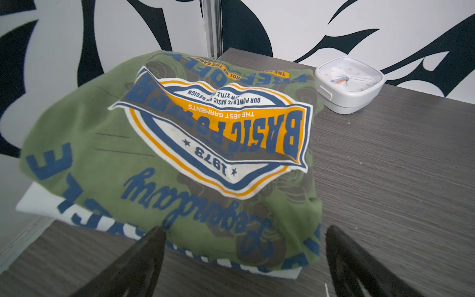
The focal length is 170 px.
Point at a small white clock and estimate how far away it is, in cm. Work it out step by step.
Location: (349, 84)
Edge pixels: (315, 70), (372, 99)
Size in the image = √((372 − 315)² + (99 − 70)²) = 64 px
Physical size ≈ 9.8 cm
Depth = focal length × physical size ÷ size in the image = 170 × 9.8 ÷ 64 = 26.0 cm
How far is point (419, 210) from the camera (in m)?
0.179
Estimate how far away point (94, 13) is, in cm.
19.7
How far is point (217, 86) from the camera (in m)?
0.218
